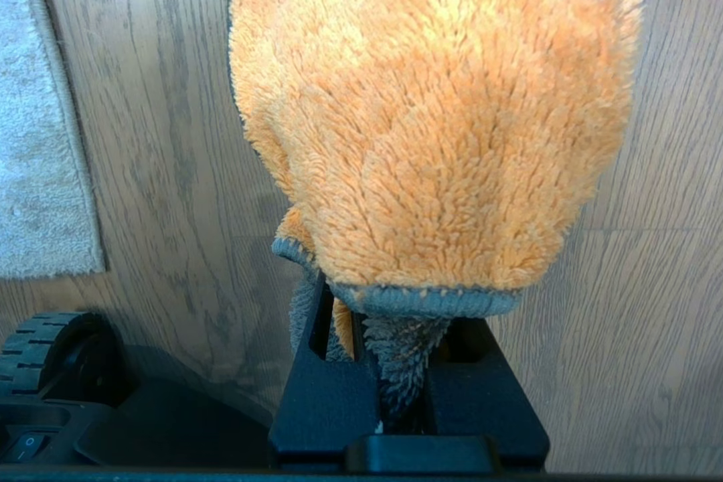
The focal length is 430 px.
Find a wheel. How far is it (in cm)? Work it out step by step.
Pixel: (48, 335)
Edges: (18, 327), (59, 372)
Span in the image = sqrt((59 - 18)^2 + (372 - 327)^2) = 61 px
Physical span: about 6.3 cm
Distance = focal length * physical span / span in the image = 430 * 6.3 / 61 = 44.4 cm
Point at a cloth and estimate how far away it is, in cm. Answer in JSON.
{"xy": [7, 203], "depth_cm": 44.9}
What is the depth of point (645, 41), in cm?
39.0
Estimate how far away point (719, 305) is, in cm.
49.0
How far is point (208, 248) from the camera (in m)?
0.482
